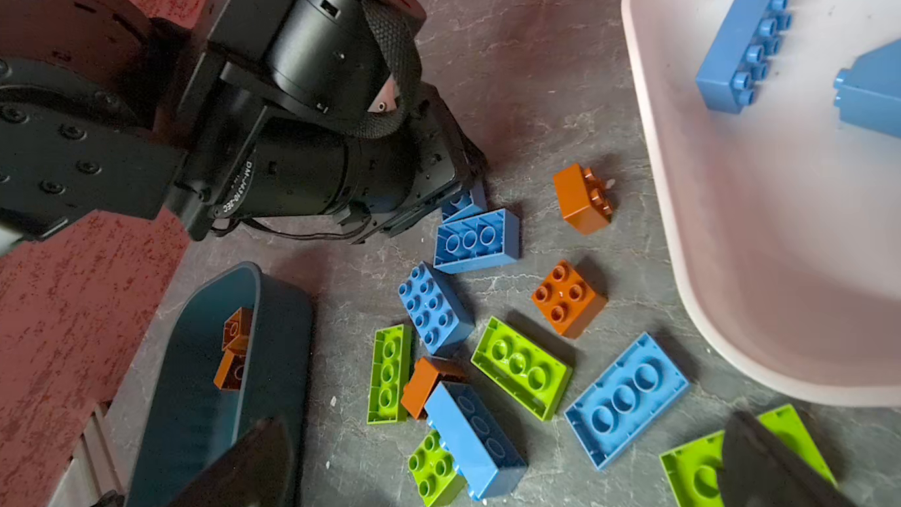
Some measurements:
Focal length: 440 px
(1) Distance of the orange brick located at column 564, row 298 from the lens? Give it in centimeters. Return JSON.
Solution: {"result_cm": 26.5}
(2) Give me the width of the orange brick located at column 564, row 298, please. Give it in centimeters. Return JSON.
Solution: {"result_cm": 3.6}
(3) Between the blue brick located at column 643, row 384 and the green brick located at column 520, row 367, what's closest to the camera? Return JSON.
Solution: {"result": "blue brick"}
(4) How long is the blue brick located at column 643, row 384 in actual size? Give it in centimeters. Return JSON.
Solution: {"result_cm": 6.4}
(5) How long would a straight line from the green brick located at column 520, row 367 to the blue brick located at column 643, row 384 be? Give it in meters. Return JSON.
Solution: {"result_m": 0.077}
